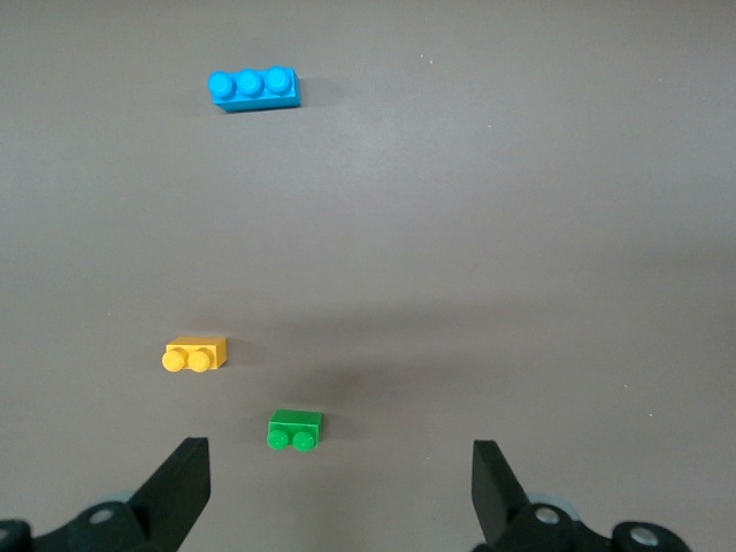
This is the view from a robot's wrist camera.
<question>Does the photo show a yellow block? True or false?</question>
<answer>true</answer>
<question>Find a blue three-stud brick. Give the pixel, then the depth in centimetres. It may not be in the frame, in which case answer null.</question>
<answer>254,87, 48.9 centimetres</answer>
